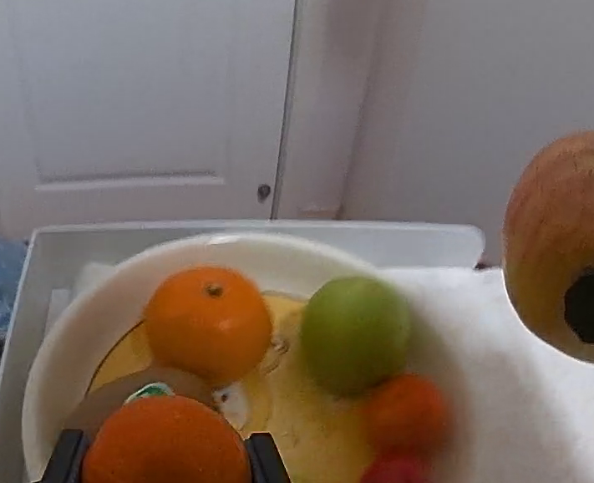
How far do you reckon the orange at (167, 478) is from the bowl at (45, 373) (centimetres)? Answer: 12.9 centimetres
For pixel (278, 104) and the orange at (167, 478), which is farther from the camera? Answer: pixel (278, 104)
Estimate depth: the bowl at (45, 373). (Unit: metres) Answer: 0.186 metres
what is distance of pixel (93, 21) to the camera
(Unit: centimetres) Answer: 94.3 centimetres
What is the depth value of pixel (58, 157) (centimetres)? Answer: 113.5 centimetres
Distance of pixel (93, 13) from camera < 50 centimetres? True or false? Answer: false
